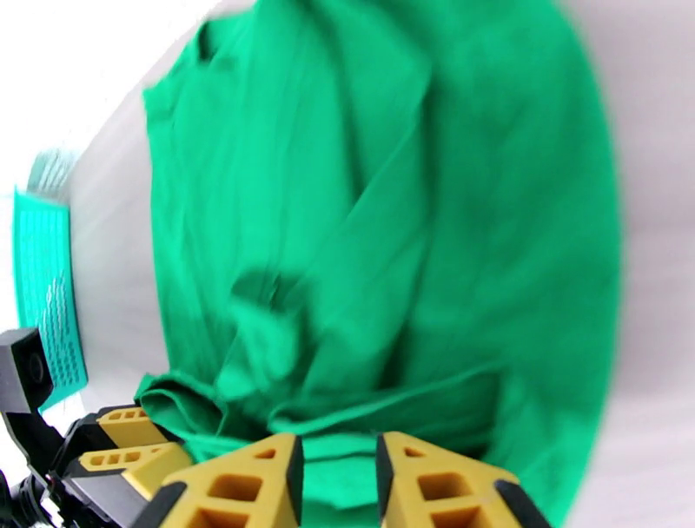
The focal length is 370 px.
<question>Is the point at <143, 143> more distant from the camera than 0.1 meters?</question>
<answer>yes</answer>
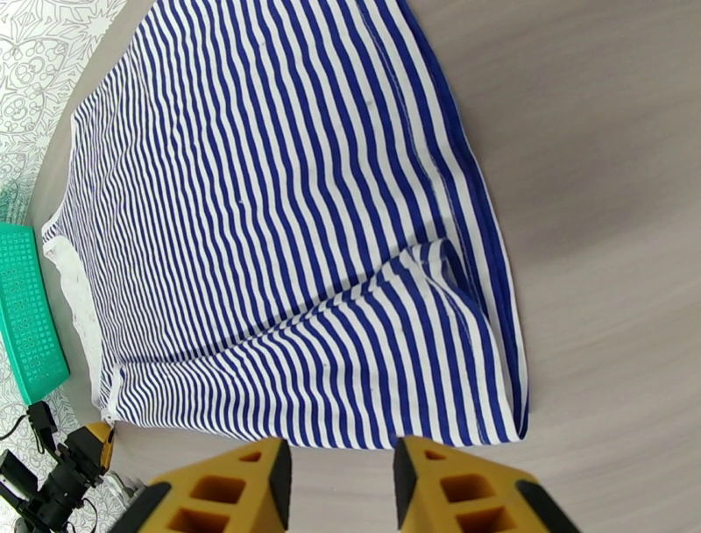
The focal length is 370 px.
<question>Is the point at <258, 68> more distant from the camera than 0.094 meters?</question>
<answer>yes</answer>
